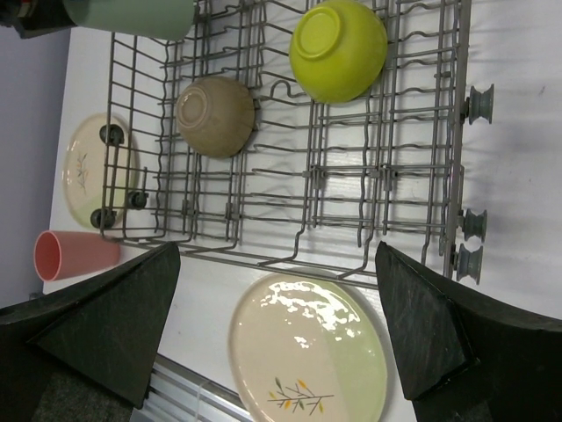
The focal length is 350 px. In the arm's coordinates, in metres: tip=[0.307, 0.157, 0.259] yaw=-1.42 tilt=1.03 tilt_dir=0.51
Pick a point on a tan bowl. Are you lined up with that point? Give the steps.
Tan bowl: at (215, 113)
Where the gripper would land if lowered straight down: (404, 239)
Gap right in the image ~ -0.205 m
Gap up in the image ~ 0.149 m
Image right, in the arm's axes = (cos(yaw), sin(yaw)) = (cos(-1.42), sin(-1.42)) = (0.150, -0.989)
Image up, in the arm's axes = (-sin(yaw), cos(yaw)) = (0.989, 0.150)
Move = gap right * image right + gap up * image up = -0.205 * (0.150, -0.989) + 0.149 * (0.989, 0.150) = (0.117, 0.225) m
Goal = tip + move = (0.307, 0.157) + (0.117, 0.225) = (0.424, 0.382) m
Distance to move = sqrt(0.117**2 + 0.225**2) = 0.254 m
Lined up (within 0.02 m)? 0.254 >= 0.02, so no
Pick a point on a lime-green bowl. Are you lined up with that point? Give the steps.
Lime-green bowl: at (338, 41)
Where the gripper would land if lowered straight down: (404, 239)
Gap right in the image ~ -0.044 m
Gap up in the image ~ 0.194 m
Image right, in the arm's axes = (cos(yaw), sin(yaw)) = (cos(-1.42), sin(-1.42)) = (0.150, -0.989)
Image up, in the arm's axes = (-sin(yaw), cos(yaw)) = (0.989, 0.150)
Move = gap right * image right + gap up * image up = -0.044 * (0.150, -0.989) + 0.194 * (0.989, 0.150) = (0.185, 0.073) m
Goal = tip + move = (0.307, 0.157) + (0.185, 0.073) = (0.492, 0.230) m
Distance to move = sqrt(0.185**2 + 0.073**2) = 0.199 m
Lined up (within 0.02 m)? 0.199 >= 0.02, so no
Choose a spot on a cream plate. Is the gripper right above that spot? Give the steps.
Cream plate: at (307, 358)
Where the gripper would land if lowered straight down: (404, 239)
Gap right in the image ~ -0.113 m
Gap up in the image ~ -0.142 m
Image right, in the arm's axes = (cos(yaw), sin(yaw)) = (cos(-1.42), sin(-1.42)) = (0.150, -0.989)
Image up, in the arm's axes = (-sin(yaw), cos(yaw)) = (0.989, 0.150)
Move = gap right * image right + gap up * image up = -0.113 * (0.150, -0.989) + (-0.142) * (0.989, 0.150) = (-0.157, 0.090) m
Goal = tip + move = (0.307, 0.157) + (-0.157, 0.090) = (0.150, 0.247) m
Distance to move = sqrt((-0.157)**2 + 0.090**2) = 0.181 m
Lined up (within 0.02 m)? 0.181 >= 0.02, so no
